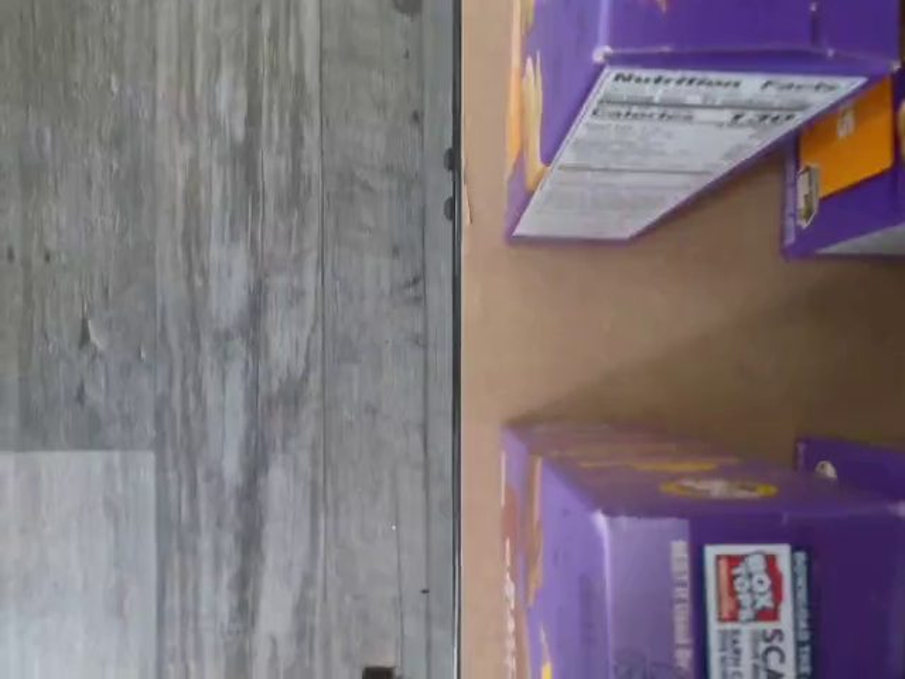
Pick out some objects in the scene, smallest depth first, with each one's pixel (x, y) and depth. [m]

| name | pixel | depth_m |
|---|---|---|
| purple cardboard box | [628, 555] | 0.126 |
| purple cardboard box | [620, 113] | 0.156 |
| purple cardboard box | [867, 467] | 0.271 |
| purple cardboard box | [844, 193] | 0.276 |

